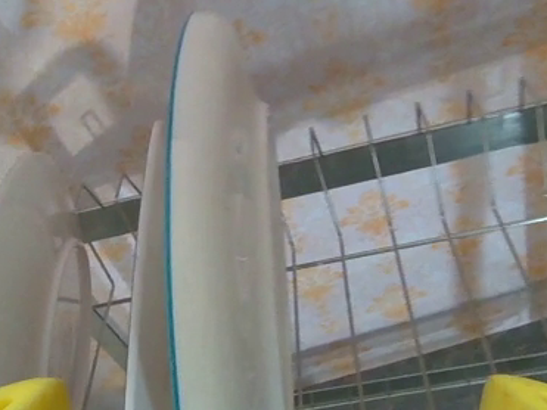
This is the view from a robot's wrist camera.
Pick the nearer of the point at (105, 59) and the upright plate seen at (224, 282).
The upright plate seen at (224, 282)

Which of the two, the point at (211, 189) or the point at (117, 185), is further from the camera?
The point at (117, 185)

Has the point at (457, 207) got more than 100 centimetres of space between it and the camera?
No

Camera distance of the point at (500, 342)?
Approx. 58.6 centimetres

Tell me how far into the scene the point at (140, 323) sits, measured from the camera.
Approx. 17.0 centimetres

